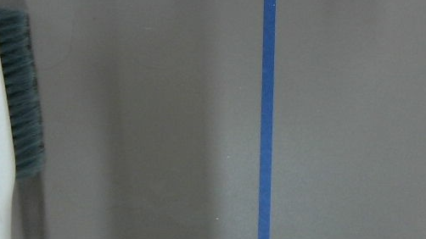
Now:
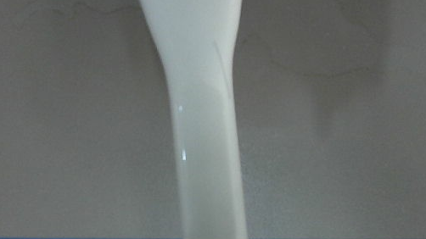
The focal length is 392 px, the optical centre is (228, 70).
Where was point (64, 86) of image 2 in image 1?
out of view
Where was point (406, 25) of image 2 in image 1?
[138, 184]
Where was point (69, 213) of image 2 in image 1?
out of view
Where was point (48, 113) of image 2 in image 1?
out of view
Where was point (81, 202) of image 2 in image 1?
out of view
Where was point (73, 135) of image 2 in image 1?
out of view
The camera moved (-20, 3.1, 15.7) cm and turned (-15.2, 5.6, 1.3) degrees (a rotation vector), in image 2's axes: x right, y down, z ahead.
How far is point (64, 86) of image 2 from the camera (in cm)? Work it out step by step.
In image 1: out of view, so can't triangulate
Estimated depth ≈ 20.2 cm
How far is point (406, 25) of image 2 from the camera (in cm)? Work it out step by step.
In image 1: (138, 184)
Lens distortion: small
Without the rotation = (138, 184) rotated by (15.2, -5.6, -1.3) degrees = (102, 81)
Disparity in x = 102 - 406 = -304 px
Pixels from centre = 102 - 228 = -126 px
Depth = (focal length · move right - pixels from centre · move ahead) / disparity = (392 · (-20) - (-126) · 15.7) / (-304) = (-7840 - (-1978.2)) / (-304) = -5861.8 / (-304) = 19.3 cm
